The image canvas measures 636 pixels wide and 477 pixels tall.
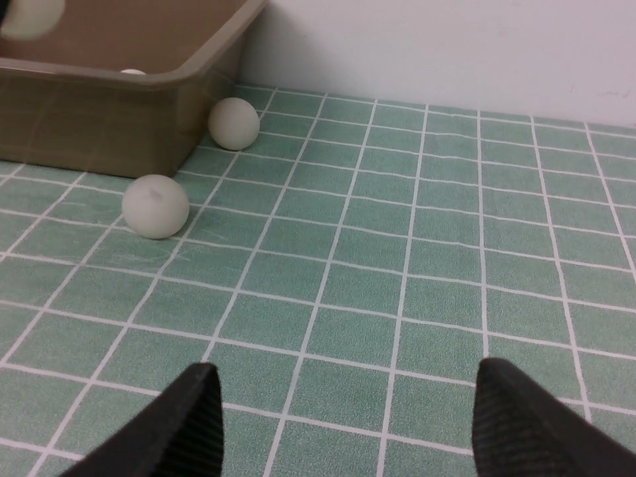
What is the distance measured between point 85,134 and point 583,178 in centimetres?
36.1

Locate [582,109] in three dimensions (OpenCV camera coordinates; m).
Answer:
(0.236, -0.115, 0.536)

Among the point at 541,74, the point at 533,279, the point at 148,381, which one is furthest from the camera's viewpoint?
the point at 541,74

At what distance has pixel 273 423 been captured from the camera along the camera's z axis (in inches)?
10.61

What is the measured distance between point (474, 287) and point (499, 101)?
25.8cm

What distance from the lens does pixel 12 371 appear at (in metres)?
0.288

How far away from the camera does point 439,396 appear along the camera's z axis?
28.5 centimetres

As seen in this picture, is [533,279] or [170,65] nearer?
[533,279]

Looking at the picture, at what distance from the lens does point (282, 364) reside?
0.297 m

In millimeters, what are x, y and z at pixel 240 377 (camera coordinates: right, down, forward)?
(-37, 67, 290)

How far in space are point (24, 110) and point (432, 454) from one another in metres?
0.326

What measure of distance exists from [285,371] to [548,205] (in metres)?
0.240

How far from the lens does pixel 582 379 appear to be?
0.974ft

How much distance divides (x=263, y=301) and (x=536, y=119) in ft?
1.105

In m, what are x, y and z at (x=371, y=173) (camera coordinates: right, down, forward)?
(0.040, -0.048, 0.450)

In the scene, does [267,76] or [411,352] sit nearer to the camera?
[411,352]

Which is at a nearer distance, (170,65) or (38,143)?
(38,143)

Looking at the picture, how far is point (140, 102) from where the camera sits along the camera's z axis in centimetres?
37.7

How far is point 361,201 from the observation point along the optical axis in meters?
0.420

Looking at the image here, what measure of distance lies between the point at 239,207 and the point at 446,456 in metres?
0.216

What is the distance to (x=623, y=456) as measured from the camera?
3.13 inches

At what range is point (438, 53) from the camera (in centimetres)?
53.1

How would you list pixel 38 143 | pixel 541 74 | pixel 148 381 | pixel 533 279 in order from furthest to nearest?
1. pixel 541 74
2. pixel 38 143
3. pixel 533 279
4. pixel 148 381
